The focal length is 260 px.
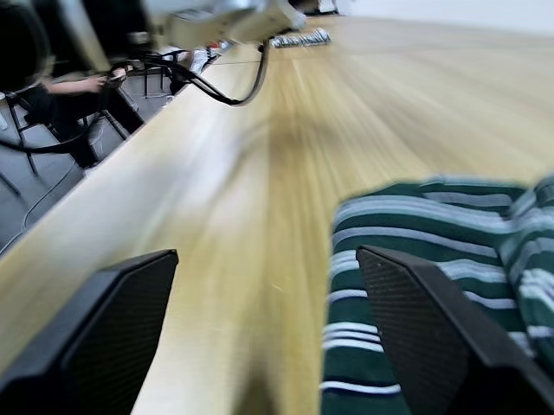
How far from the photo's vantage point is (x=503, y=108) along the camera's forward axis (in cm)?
29.5

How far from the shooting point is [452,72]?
41.7 centimetres

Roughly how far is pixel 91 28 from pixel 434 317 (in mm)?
267

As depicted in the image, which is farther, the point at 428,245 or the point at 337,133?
the point at 337,133

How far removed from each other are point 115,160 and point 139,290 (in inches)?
10.44

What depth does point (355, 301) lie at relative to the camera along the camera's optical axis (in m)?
0.131

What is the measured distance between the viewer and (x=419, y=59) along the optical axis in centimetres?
50.2

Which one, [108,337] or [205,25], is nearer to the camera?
[108,337]

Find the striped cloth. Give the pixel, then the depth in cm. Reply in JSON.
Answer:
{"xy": [433, 234], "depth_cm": 15.7}

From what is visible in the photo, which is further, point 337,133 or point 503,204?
point 337,133

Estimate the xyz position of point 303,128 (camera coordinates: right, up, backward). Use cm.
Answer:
(3.0, 11.3, -31.1)

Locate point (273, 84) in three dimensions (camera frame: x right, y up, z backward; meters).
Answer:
(-0.008, 0.246, -0.464)

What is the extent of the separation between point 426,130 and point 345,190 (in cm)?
13.6

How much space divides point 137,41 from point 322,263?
0.219 meters

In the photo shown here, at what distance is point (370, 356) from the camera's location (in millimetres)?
112

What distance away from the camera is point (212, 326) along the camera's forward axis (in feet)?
0.431

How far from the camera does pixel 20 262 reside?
0.176 m

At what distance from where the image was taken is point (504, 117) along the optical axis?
0.279 meters
